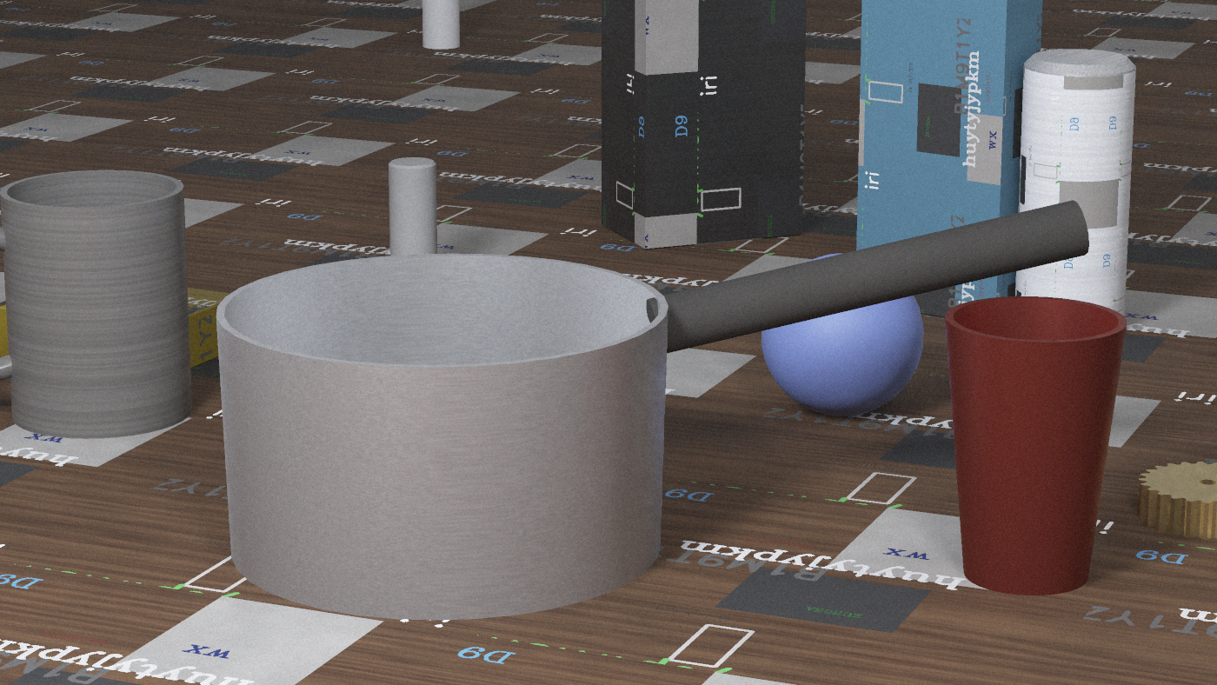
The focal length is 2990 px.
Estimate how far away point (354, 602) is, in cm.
107.6
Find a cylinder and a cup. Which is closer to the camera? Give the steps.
Cylinder: at (412, 206), depth ≈ 151.9 cm
Cup: at (1031, 435), depth ≈ 107.5 cm
Depths: 107.5 < 151.9
Closer to the camera: cup
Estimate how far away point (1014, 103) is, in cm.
144.6
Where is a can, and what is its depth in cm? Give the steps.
Location: (1080, 166)
Opposite edges: (1020, 178), (1130, 183)
Size in pixels = √((1130 − 1020)² + (183 − 178)²) = 110 px
Physical size ≈ 5.2 cm
Distance from the camera = focal length × physical size / size in pixels = 2990 × 5.2 / 110 = 141.3 cm
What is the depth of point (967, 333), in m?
1.076
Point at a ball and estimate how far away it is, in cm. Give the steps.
Location: (847, 356)
Opposite edges: (775, 380), (922, 346)
Size in pixels = √((922 − 775)² + (380 − 346)²) = 151 px
Physical size ≈ 6.5 cm
Distance from the camera = focal length × physical size / size in pixels = 2990 × 6.5 / 151 = 128.7 cm
